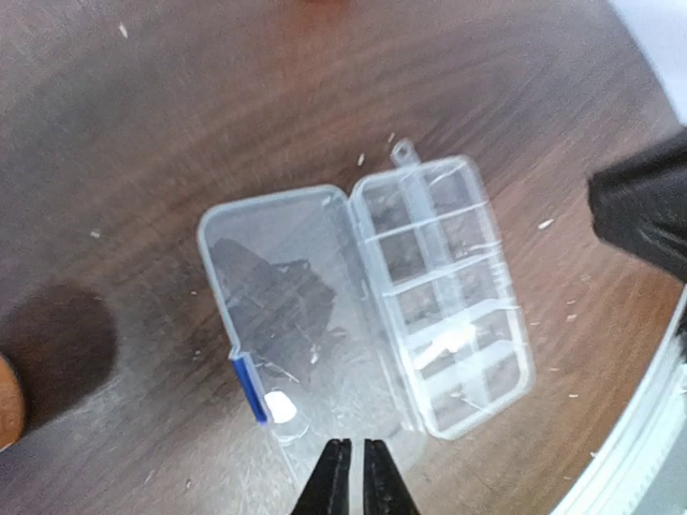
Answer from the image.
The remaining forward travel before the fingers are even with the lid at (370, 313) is eight centimetres.
